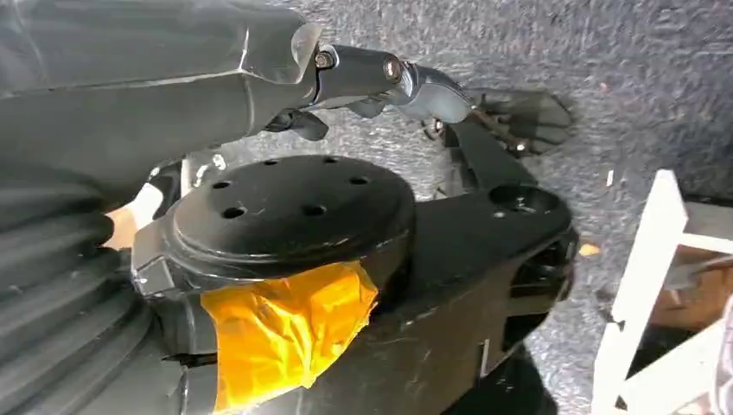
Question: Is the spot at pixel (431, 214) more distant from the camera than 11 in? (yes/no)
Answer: No

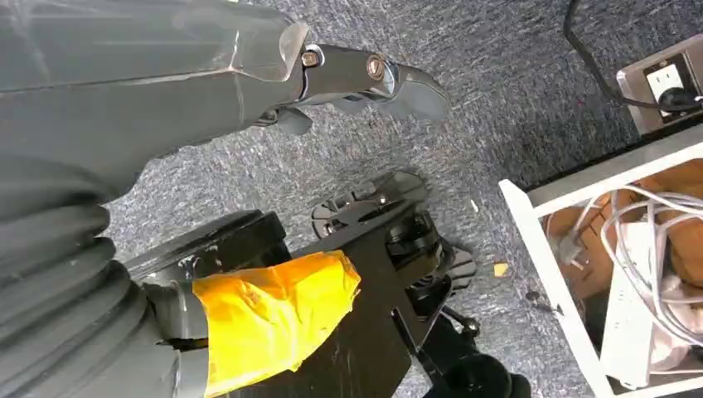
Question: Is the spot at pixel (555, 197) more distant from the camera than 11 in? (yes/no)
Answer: Yes

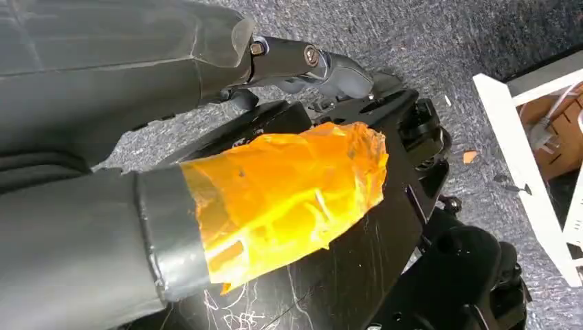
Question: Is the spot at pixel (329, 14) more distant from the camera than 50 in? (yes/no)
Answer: No

